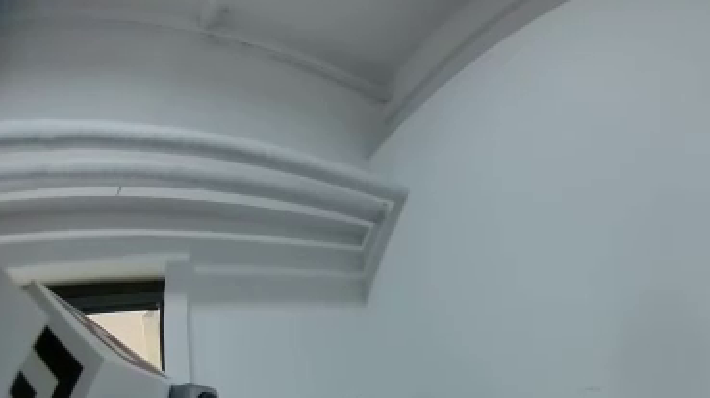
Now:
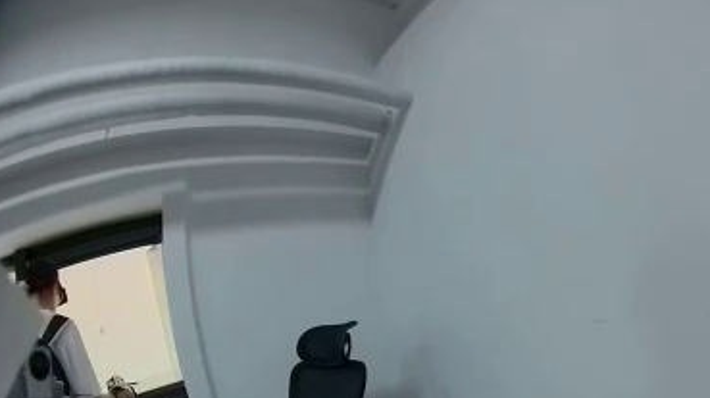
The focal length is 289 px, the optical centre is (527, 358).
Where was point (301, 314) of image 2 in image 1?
[300, 394]
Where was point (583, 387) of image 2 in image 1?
out of view
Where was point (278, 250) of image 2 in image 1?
[277, 329]
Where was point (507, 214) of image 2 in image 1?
[501, 301]
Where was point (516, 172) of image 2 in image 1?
[508, 265]
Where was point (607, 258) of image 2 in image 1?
[592, 336]
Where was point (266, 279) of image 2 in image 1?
[265, 357]
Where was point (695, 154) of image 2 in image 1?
[656, 248]
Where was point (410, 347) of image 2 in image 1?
out of view
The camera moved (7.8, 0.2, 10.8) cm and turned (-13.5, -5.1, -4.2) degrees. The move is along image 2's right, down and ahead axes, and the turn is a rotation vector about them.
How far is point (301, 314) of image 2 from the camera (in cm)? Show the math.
Same point in image 1: (300, 394)
Lens distortion: too large to triangulate
Depth by eye: about 116.1 cm
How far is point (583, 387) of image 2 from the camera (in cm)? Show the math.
Same point in image 1: out of view, so can't triangulate
Depth by eye: about 77.7 cm
